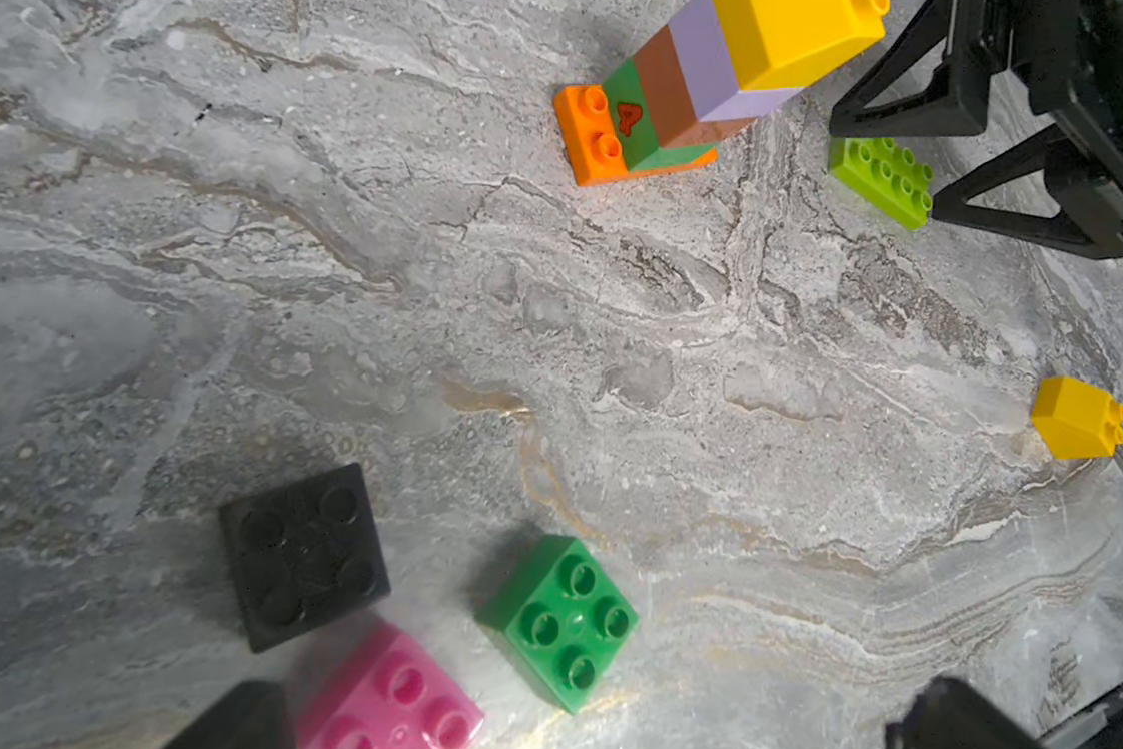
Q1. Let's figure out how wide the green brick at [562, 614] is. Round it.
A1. approximately 4 cm

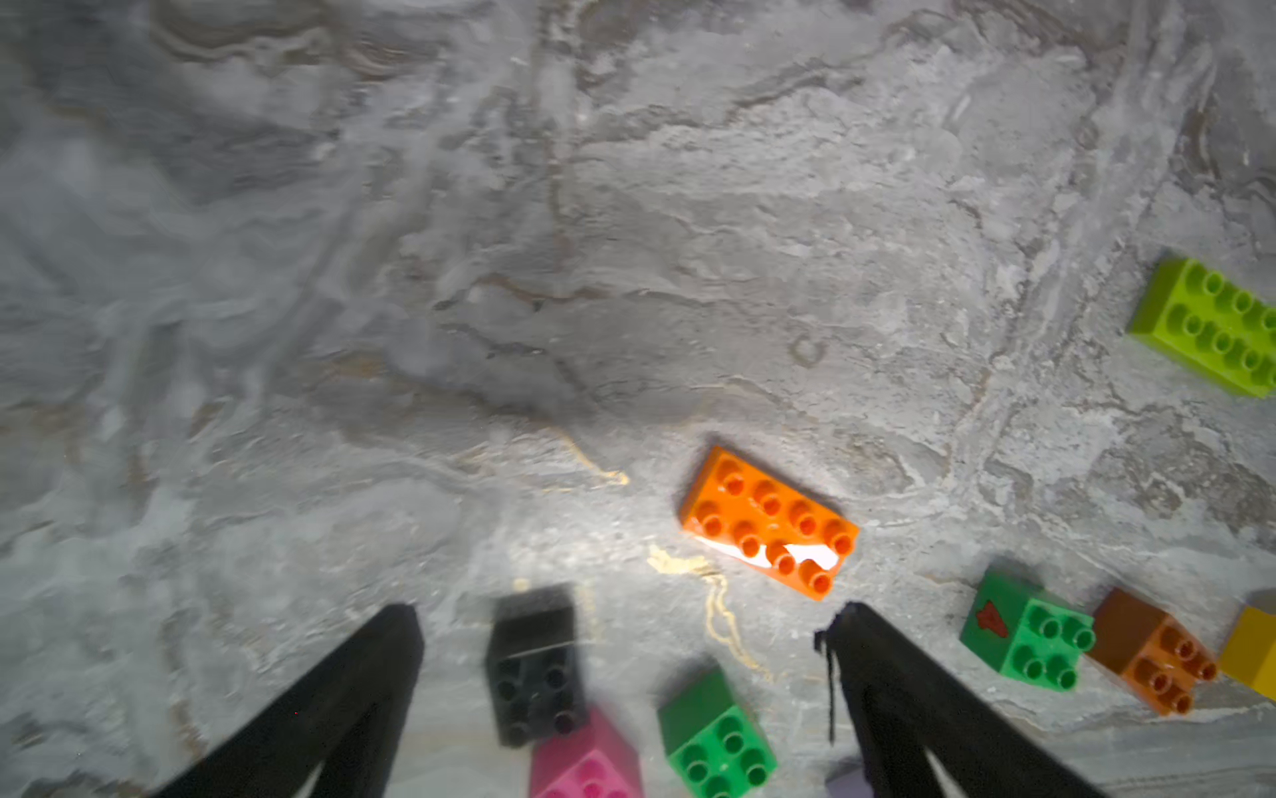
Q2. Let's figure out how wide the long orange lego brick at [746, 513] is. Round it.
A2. approximately 3 cm

